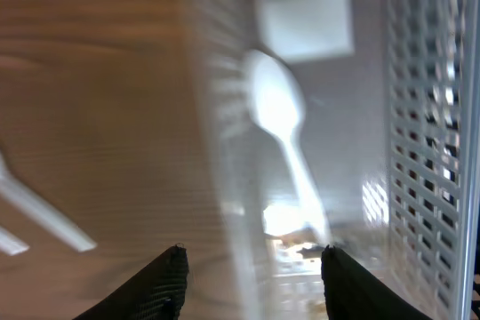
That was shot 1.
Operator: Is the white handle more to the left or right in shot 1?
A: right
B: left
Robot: B
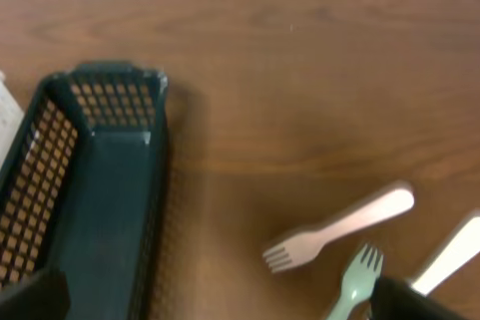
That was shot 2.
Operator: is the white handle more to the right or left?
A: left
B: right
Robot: B
